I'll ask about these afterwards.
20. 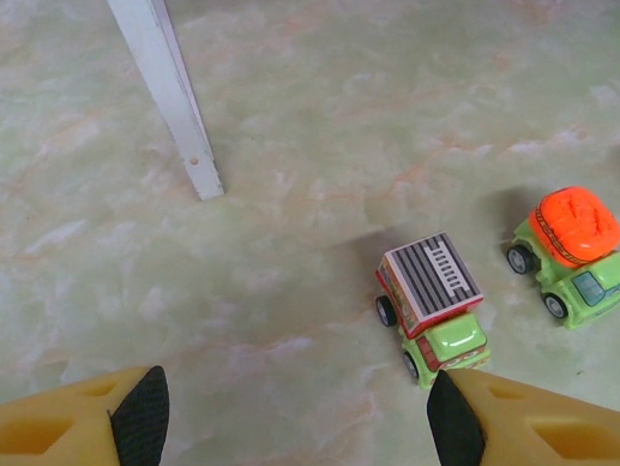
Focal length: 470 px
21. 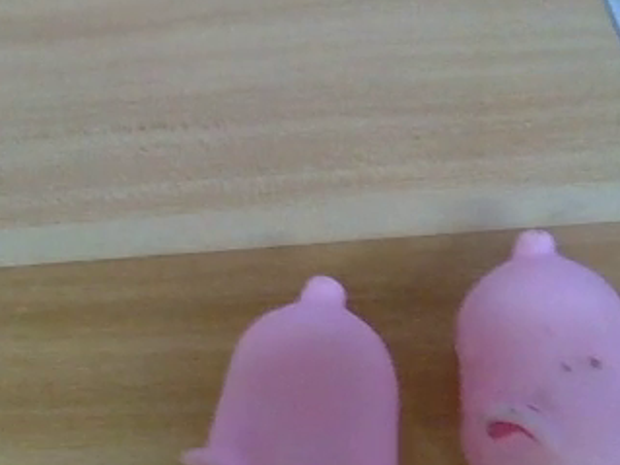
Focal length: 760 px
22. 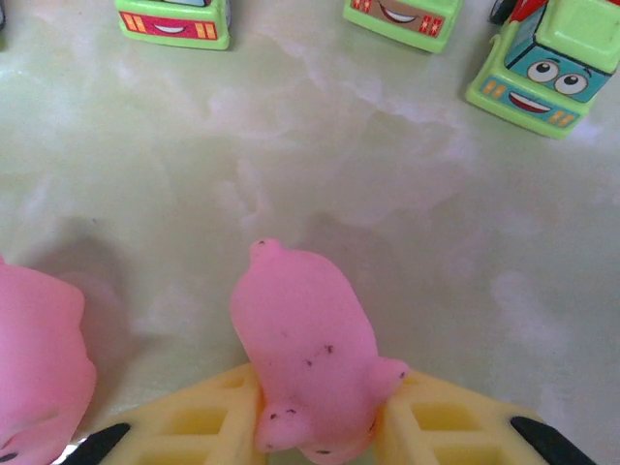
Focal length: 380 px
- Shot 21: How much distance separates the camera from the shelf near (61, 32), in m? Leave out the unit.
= 0.188
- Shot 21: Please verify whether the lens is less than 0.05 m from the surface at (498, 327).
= No.
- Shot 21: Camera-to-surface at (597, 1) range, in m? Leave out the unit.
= 0.195
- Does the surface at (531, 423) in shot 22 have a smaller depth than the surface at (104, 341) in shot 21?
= Yes.
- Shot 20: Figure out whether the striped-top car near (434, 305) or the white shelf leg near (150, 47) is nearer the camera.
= white shelf leg
